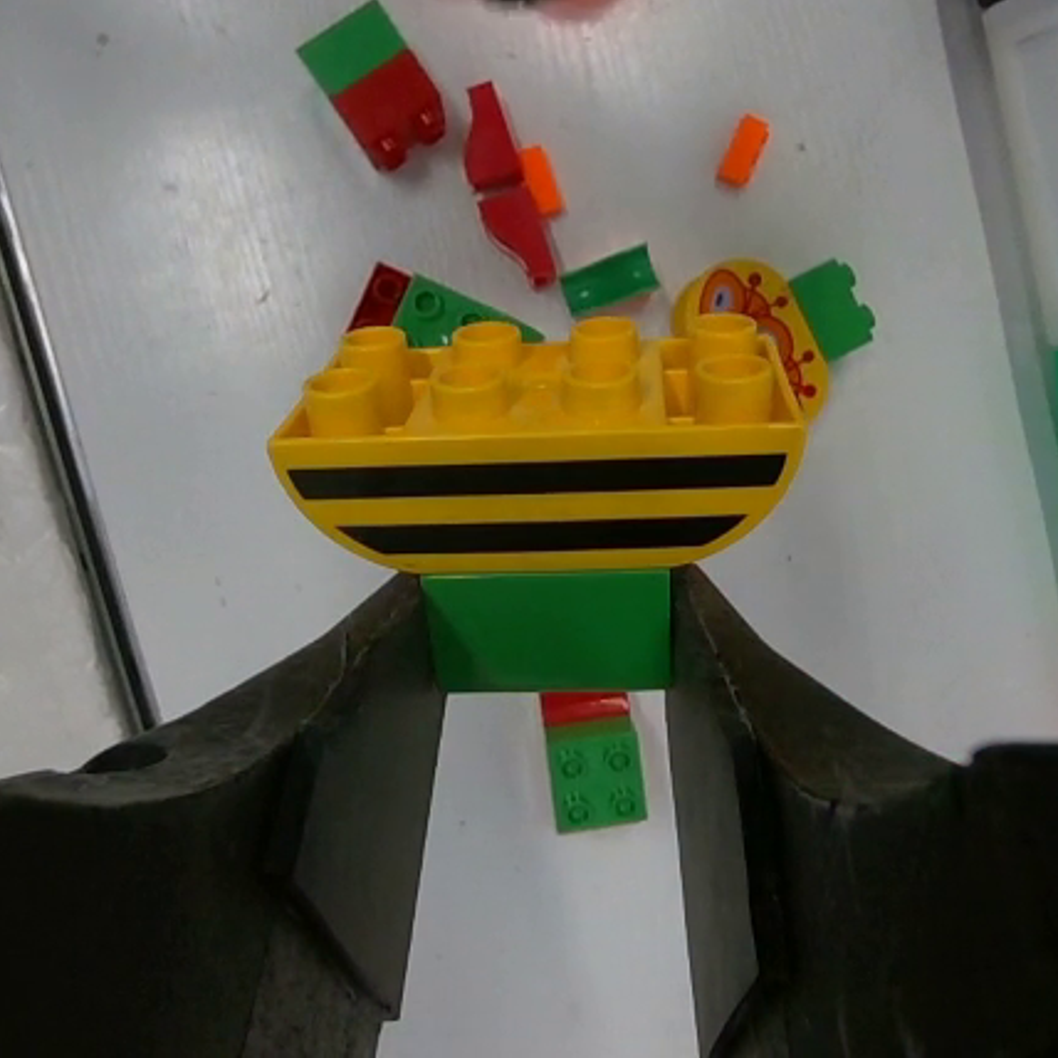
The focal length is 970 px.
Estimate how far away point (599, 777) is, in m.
0.330
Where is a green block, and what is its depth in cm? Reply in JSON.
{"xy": [512, 631], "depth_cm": 13.2}
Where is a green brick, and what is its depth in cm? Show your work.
Location: (596, 760)
Opposite edges: (589, 723), (602, 826)
Apparent size = sqrt((602 - 589)**2 + (826 - 723)**2) = 104 px
Physical size ~ 3.5 cm
Depth = focal length * physical size / apparent size = 970 * 3.5 / 104 = 32.6 cm
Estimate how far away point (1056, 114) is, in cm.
32.7
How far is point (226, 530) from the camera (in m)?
0.352
